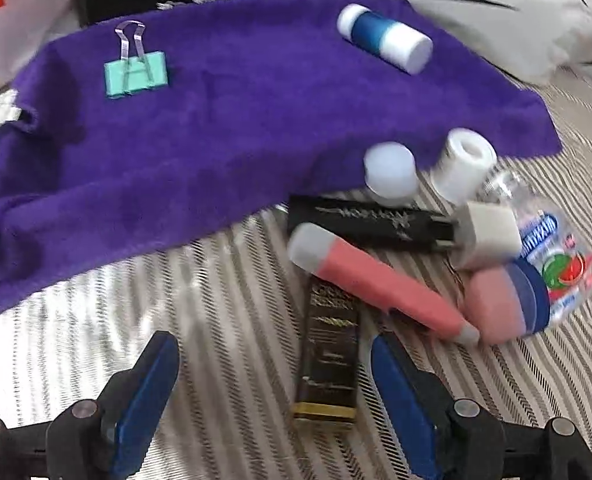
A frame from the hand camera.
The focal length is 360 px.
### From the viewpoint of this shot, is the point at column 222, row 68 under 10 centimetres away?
no

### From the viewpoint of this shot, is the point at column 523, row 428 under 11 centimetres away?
yes

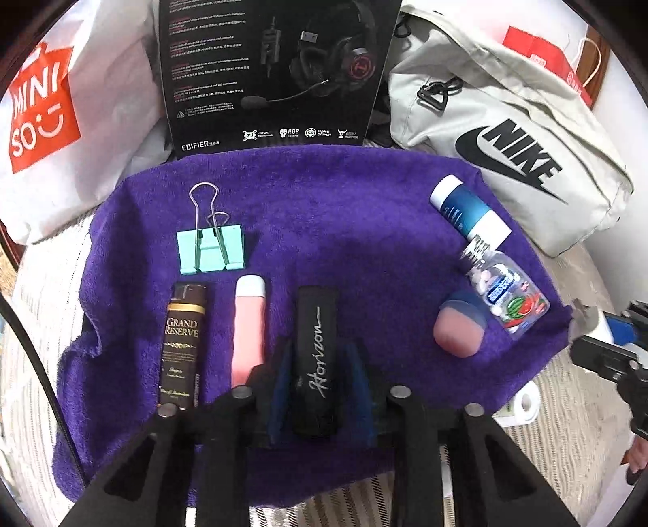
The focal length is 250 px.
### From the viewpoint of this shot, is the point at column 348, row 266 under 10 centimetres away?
no

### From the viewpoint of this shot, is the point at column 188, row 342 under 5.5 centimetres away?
no

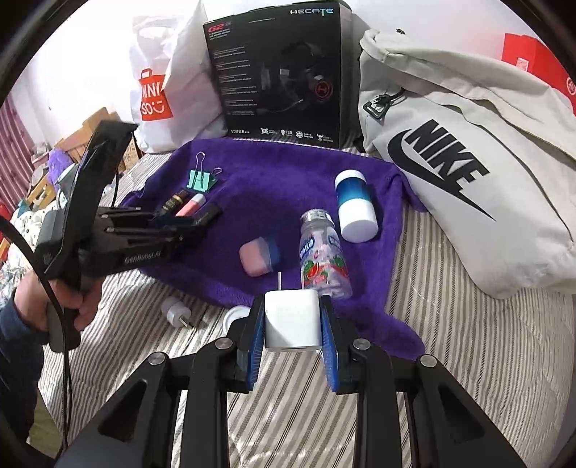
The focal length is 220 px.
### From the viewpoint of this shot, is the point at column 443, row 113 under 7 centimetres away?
no

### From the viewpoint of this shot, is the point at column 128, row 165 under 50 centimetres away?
no

